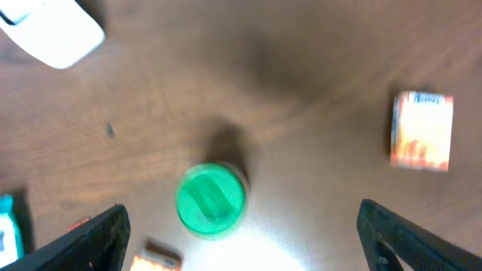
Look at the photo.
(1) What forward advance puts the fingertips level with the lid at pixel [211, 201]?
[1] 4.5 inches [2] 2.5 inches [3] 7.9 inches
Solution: [1]
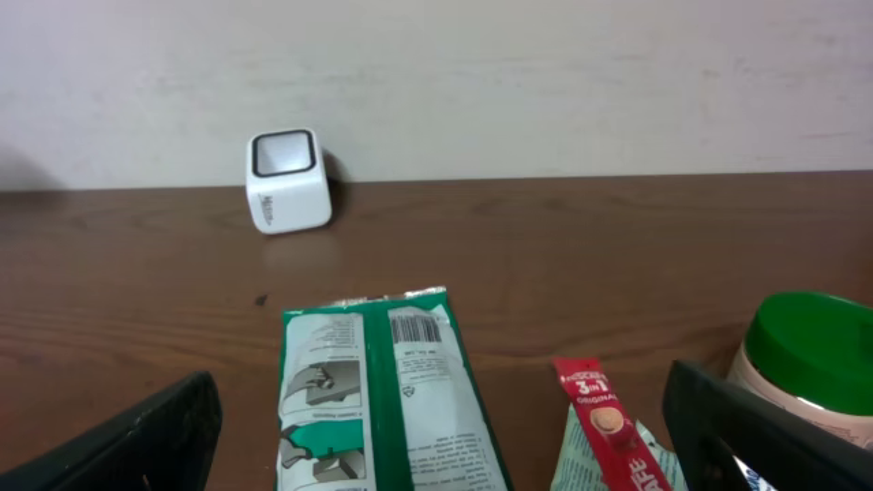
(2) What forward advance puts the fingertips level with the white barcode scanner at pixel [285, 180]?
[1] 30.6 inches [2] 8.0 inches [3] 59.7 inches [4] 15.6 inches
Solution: [4]
